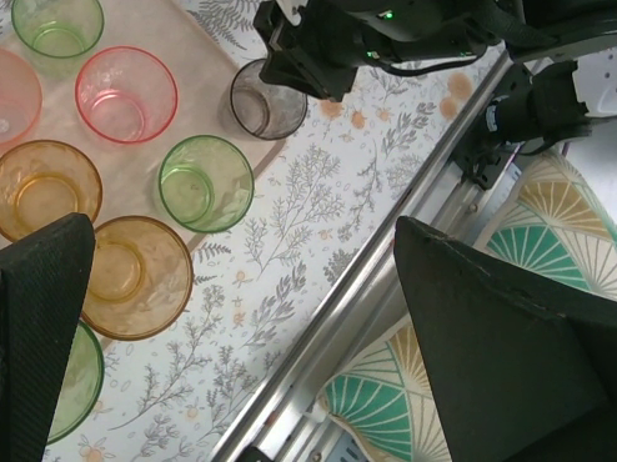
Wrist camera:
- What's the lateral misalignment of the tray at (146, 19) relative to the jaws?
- Probably 0.101 meters left.
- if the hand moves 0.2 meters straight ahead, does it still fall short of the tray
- yes
